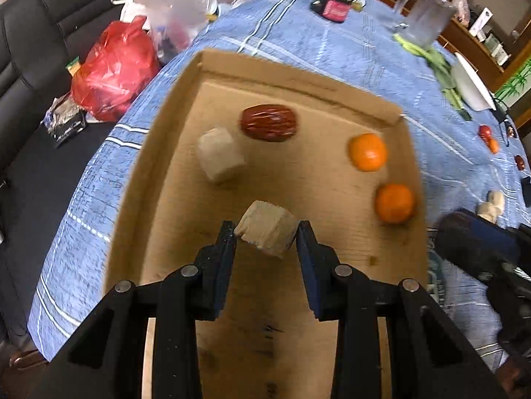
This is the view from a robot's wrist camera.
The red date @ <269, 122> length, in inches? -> Best guess, 1.7 in.
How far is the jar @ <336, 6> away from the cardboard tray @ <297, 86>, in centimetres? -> Around 23.6 cm.
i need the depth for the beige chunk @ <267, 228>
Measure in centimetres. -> 10.6 cm from the camera.
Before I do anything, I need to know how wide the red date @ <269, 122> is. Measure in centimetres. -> Approximately 2.9 cm.
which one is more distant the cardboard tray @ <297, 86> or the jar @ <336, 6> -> The jar is farther.
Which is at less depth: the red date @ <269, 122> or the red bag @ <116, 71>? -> The red date, it seems.
